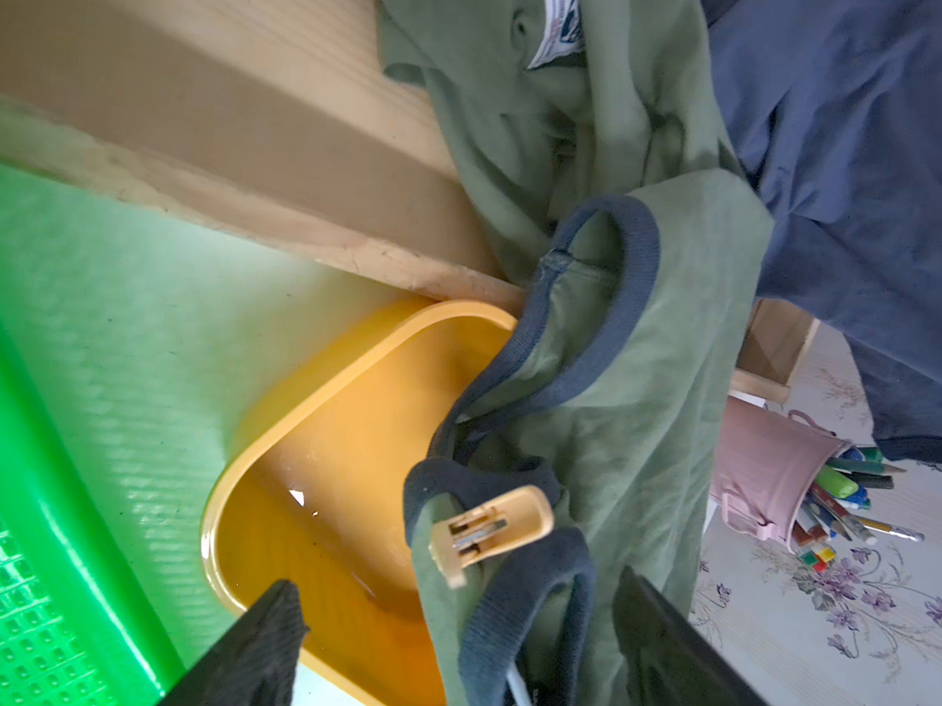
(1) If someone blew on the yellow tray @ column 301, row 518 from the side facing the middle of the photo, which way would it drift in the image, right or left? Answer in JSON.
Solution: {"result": "left"}
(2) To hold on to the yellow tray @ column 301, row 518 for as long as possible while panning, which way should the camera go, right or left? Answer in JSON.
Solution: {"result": "left"}
